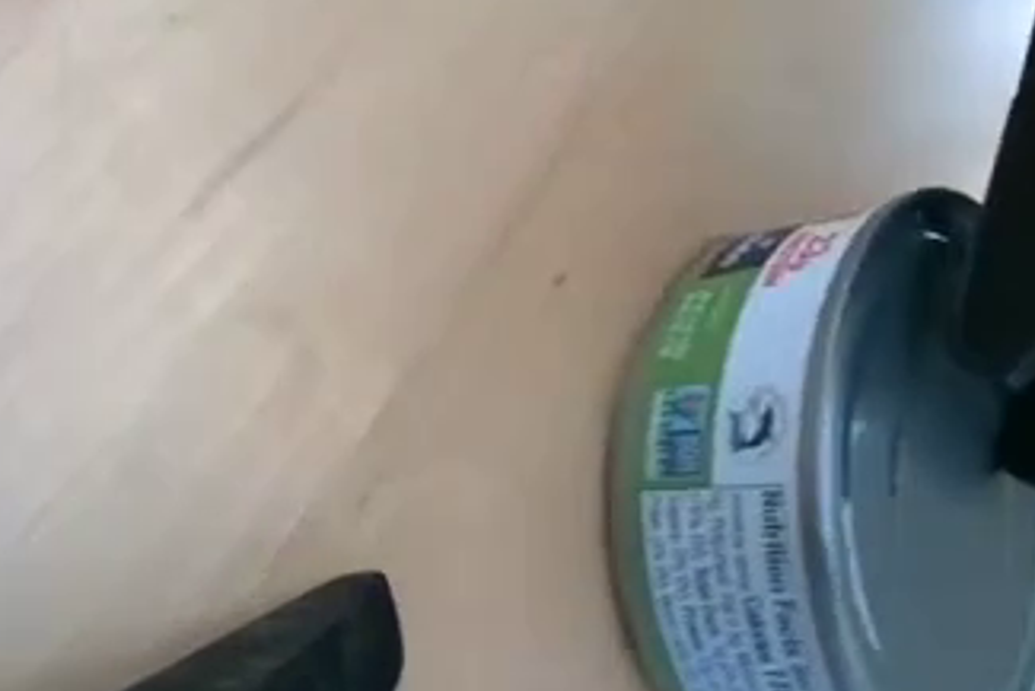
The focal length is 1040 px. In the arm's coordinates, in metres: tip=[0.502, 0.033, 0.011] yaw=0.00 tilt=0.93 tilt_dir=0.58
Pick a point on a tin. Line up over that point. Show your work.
Tin: at (848, 507)
Where the gripper would land: (567, 627)
Error right in the image ≈ 0.016 m
Error up in the image ≈ 0.014 m
Image right, in the arm's axes = (cos(yaw), sin(yaw)) = (cos(0.00), sin(0.00)) = (1.000, 0.000)
Image up, in the arm's axes = (-sin(yaw), cos(yaw)) = (0.000, 1.000)
Move = error right × image right + error up × image up = 0.016 × (1.000, 0.000) + 0.014 × (0.000, 1.000) = (0.016, 0.014) m
Goal = tip + move = (0.502, 0.033) + (0.016, 0.014) = (0.518, 0.047) m
Distance to move = √(0.016² + 0.014²) = 0.021 m
Already lined up (within 0.02 m)? 0.021 ≥ 0.02, so no
